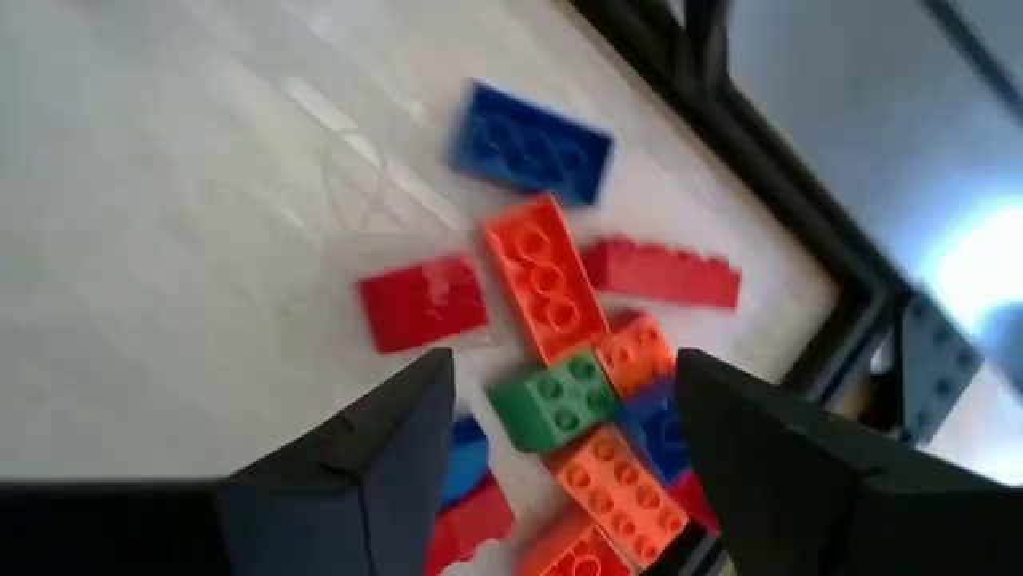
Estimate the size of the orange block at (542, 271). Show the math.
Real size ~ 6.3 cm
Edges: (516, 210), (575, 349)
Size in the image = sqrt((575 - 516)**2 + (349 - 210)**2) = 151 px
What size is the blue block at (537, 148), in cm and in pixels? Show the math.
Real size ~ 6.2 cm
Edges: (462, 123), (603, 170)
Size in the image = sqrt((603 - 462)**2 + (170 - 123)**2) = 149 px
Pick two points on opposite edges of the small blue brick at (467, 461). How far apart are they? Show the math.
Real size ~ 3.0 cm
Edges: (462, 496), (474, 418)
Size in the image = sqrt((474 - 462)**2 + (496 - 418)**2) = 79 px
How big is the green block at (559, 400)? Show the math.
Real size ~ 4.8 cm
Edges: (505, 427), (604, 378)
Size in the image = sqrt((604 - 505)**2 + (427 - 378)**2) = 110 px
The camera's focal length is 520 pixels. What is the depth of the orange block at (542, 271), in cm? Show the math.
Distance from the camera = focal length * real size / size in the image = 520 * 6.3 / 151 = 21.7 cm
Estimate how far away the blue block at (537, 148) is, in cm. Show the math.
Distance from the camera = focal length * real size / size in the image = 520 * 6.2 / 149 = 21.6 cm
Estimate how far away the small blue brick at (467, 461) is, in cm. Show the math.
Distance from the camera = focal length * real size / size in the image = 520 * 3.0 / 79 = 19.7 cm
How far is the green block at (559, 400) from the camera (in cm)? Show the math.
Distance from the camera = focal length * real size / size in the image = 520 * 4.8 / 110 = 22.7 cm
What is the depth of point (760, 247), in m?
0.261
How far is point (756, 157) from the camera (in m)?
0.246
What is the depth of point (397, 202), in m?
0.219
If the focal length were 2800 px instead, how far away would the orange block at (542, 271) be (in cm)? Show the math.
Distance from the camera = focal length * real size / size in the image = 2800 * 6.3 / 151 = 116.8 cm
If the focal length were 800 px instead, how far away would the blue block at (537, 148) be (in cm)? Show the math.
Distance from the camera = focal length * real size / size in the image = 800 * 6.2 / 149 = 33.3 cm
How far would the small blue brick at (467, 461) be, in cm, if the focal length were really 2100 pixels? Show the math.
Distance from the camera = focal length * real size / size in the image = 2100 * 3.0 / 79 = 79.7 cm
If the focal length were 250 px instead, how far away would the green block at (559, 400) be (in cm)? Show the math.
Distance from the camera = focal length * real size / size in the image = 250 * 4.8 / 110 = 10.9 cm
